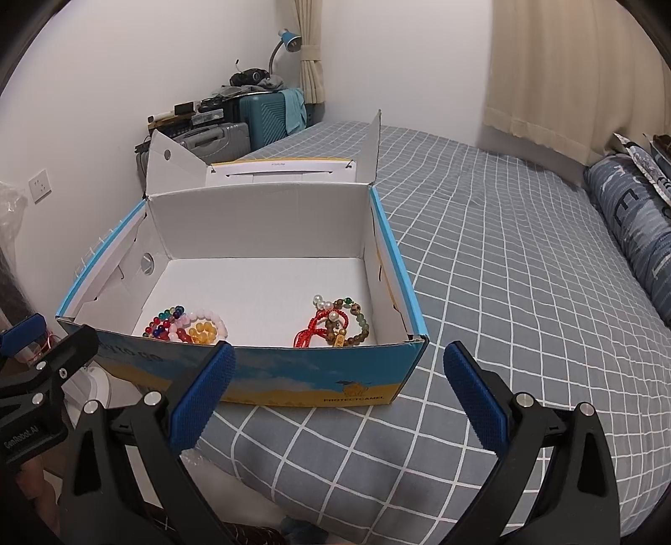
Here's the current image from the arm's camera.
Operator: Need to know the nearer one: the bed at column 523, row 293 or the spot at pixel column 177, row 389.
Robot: That's the spot at pixel column 177, row 389.
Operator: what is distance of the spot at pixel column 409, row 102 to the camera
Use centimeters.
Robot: Close to 103.3 centimeters.
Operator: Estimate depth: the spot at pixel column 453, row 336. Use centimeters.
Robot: It's roughly 28.6 centimeters from the lens.
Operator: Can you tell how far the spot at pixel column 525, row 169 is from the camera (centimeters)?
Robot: Roughly 86.2 centimeters.
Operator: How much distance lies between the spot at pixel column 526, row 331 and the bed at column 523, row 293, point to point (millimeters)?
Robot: Roughly 90 millimeters in a straight line.
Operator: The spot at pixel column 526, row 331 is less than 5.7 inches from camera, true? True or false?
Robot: False.
